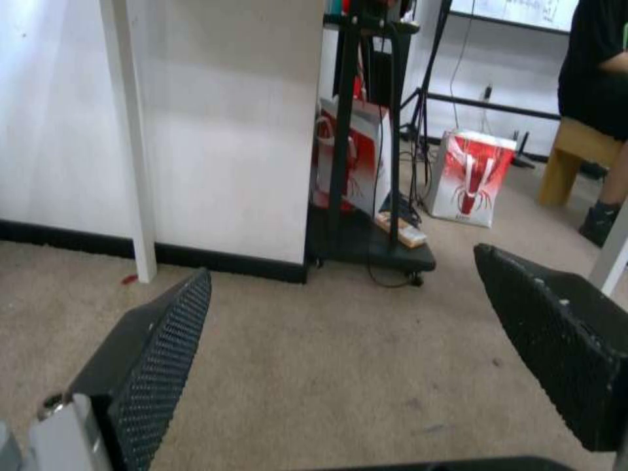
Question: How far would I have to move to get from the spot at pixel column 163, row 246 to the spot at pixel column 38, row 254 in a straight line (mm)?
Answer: 362 millimetres or so.

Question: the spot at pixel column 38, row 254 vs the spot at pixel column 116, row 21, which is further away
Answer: the spot at pixel column 38, row 254

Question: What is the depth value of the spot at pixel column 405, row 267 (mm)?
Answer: About 1027 millimetres.

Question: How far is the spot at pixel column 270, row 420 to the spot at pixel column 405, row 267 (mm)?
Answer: 591 millimetres

